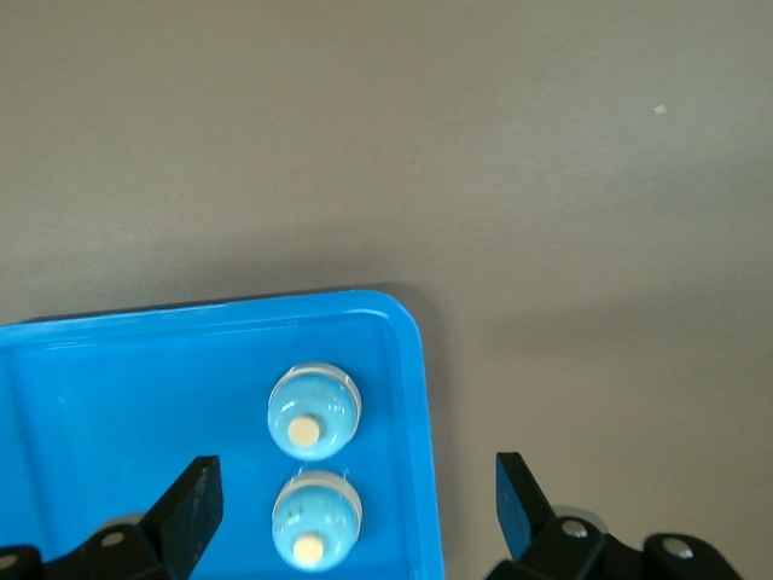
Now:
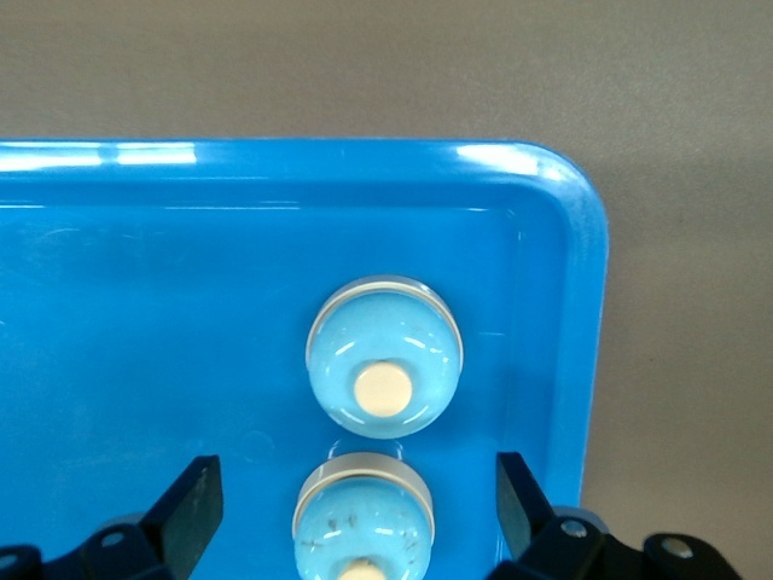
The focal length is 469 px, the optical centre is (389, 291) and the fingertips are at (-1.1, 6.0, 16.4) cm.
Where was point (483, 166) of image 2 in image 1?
[349, 304]
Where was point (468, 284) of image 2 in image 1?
[359, 362]
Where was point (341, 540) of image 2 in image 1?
[295, 523]
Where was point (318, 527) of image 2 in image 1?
[282, 516]
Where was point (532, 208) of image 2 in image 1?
[378, 323]
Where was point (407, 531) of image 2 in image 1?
[335, 515]
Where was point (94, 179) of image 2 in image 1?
[139, 329]
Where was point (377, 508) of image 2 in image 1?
[316, 502]
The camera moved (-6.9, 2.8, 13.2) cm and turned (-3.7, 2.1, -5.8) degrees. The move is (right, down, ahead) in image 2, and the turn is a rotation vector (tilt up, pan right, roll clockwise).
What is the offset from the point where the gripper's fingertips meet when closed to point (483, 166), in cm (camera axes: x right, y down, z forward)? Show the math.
Same point in image 1: (349, 304)
Lens distortion: small
Corrected for the turn = (349, 304) rotated by (3.7, -2.1, 5.8) degrees = (332, 269)
Shift in x = 332 - 483 = -151 px
Pixels from centre = 332 - 389 = -57 px
Depth = (focal length · move right - pixels from centre · move ahead) / shift = (469 · (-6.9) - (-57) · 13.2) / (-151) = (-3236.1 - (-752.4)) / (-151) = -2483.7 / (-151) = 16.4 cm
Right of the camera = (x - centre x) · depth / focal length = (483 - 389) · 16.4 / 469 = 3.3 cm
Down from the camera = (y - centre y) · depth / focal length = (166 - 291) · 16.4 / 469 = -4.4 cm
From the fingertips = (right, down, depth) - fingertips = (3.3, -4.4, 16.4) - (-1.1, 6.0, 16.4) = (4.4, -10.4, 0.0) cm
Between the fingers? no
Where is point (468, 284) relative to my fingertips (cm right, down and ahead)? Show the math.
Same point in image 1: (359, 362)
Lens distortion: small
Corrected for the turn = (359, 362) rotated by (3.7, -2.1, 5.8) degrees = (337, 327)
Shift in x = 337 - 468 = -131 px
Pixels from centre = 337 - 389 = -52 px
Depth = (focal length · move right - pixels from centre · move ahead) / shift = (469 · (-6.9) - (-52) · 13.2) / (-131) = (-3236.1 - (-686.4)) / (-131) = -2549.7 / (-131) = 19.5 cm
Right of the camera = (x - centre x) · depth / focal length = (468 - 389) · 19.5 / 469 = 3.3 cm
Down from the camera = (y - centre y) · depth / focal length = (284 - 291) · 19.5 / 469 = -0.3 cm
From the fingertips = (right, down, depth) - fingertips = (3.3, -0.3, 19.5) - (-1.1, 6.0, 16.4) = (4.4, -6.3, 3.1) cm
Between the fingers? no
